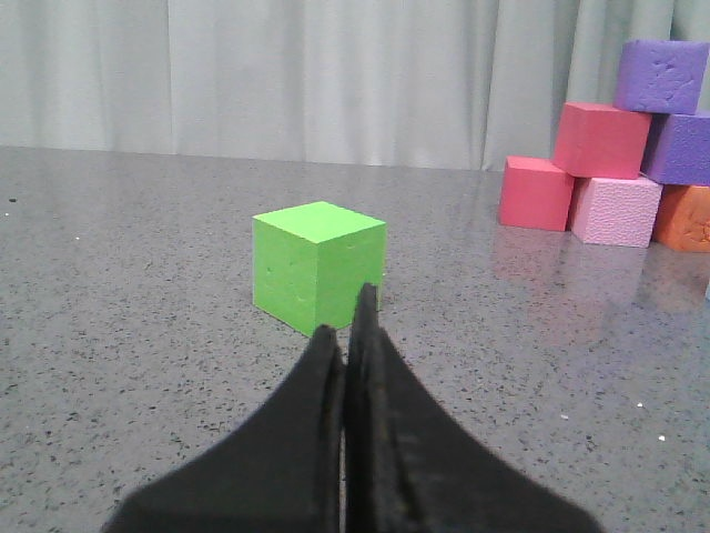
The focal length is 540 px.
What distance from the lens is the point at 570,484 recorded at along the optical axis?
0.739 ft

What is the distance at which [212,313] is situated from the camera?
1.132ft

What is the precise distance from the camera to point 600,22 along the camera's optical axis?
0.729 metres

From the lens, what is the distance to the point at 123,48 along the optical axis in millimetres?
729

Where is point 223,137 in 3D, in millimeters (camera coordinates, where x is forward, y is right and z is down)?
(771, -187, -148)

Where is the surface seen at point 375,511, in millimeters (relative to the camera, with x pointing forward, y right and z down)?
(70, 2, 34)

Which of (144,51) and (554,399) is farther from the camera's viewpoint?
(144,51)

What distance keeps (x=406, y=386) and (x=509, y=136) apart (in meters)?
0.743

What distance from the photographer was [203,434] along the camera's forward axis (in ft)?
0.787

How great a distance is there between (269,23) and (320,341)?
695 mm

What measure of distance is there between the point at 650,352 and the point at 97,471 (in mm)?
302

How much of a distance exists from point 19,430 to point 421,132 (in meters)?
0.639

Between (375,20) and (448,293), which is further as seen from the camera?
(375,20)

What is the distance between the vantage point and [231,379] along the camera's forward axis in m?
0.280

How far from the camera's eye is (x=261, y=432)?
2.97 inches

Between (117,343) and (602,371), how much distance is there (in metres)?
0.272

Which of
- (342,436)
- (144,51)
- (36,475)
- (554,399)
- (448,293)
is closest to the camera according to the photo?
(342,436)

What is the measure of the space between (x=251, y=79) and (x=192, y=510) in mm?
747

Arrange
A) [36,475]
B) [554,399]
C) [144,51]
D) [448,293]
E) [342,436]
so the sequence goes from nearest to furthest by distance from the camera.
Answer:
[342,436], [36,475], [554,399], [448,293], [144,51]

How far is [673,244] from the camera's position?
0.508 m

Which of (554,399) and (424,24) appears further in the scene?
(424,24)

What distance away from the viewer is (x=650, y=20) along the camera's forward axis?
0.733m

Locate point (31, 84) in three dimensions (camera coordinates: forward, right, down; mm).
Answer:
(743, -439, -212)
